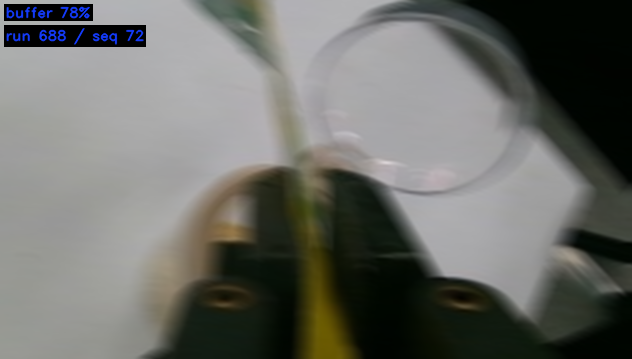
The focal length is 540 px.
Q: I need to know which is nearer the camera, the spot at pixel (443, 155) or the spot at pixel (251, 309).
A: Between the spot at pixel (443, 155) and the spot at pixel (251, 309), the lens is nearest to the spot at pixel (251, 309).
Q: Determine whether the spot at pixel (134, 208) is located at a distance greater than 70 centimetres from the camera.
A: no
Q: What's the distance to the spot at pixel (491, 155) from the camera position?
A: Seen from the camera, the spot at pixel (491, 155) lies at a depth of 21.3 centimetres.
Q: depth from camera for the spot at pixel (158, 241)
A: From where the picture was taken, the spot at pixel (158, 241) is about 28.9 centimetres away.
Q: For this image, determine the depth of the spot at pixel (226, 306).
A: Measured from the camera, the spot at pixel (226, 306) is 7.2 centimetres away.
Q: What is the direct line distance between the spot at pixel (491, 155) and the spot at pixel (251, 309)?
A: The Euclidean distance from the spot at pixel (491, 155) to the spot at pixel (251, 309) measures 16.2 centimetres.
